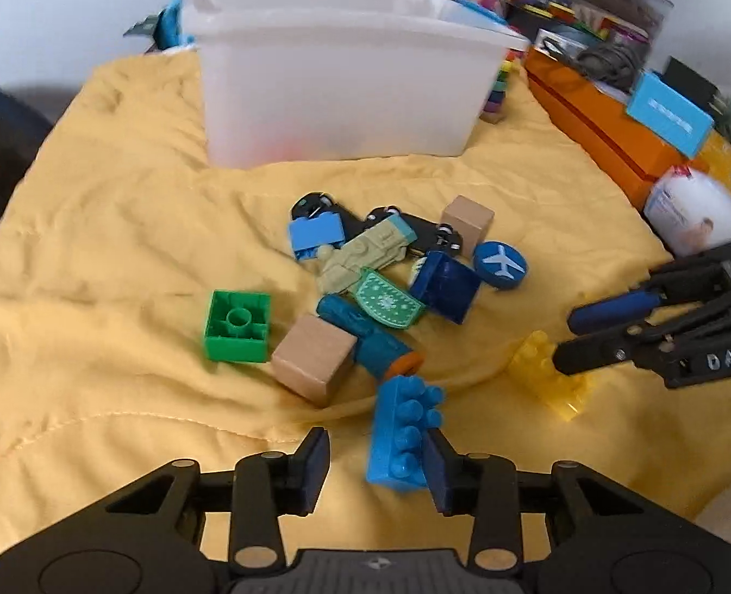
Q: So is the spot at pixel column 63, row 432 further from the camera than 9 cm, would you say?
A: Yes
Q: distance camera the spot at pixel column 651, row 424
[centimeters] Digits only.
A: 19.8
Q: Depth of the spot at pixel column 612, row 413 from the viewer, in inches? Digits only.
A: 7.8
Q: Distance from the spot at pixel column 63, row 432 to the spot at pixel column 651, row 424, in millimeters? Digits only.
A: 328
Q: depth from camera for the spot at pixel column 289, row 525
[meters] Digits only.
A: 0.144
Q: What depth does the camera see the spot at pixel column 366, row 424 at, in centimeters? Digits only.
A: 17.8
